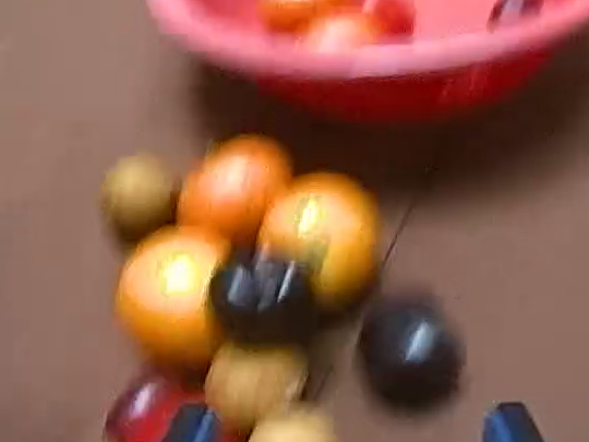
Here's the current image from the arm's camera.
Planning a pinch grasp on the dark plum at <411, 349>: how wide is it, in cm? Return JSON. Answer: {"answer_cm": 2.7}
Could you tell me how far apart the red tomato at <147, 414> and the red bowl at <376, 86> really are, in cm? Return JSON. Answer: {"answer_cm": 11.9}
nearer the camera? the dark plum at <411, 349> or the red bowl at <376, 86>
Return JSON. Answer: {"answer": "dark plum"}
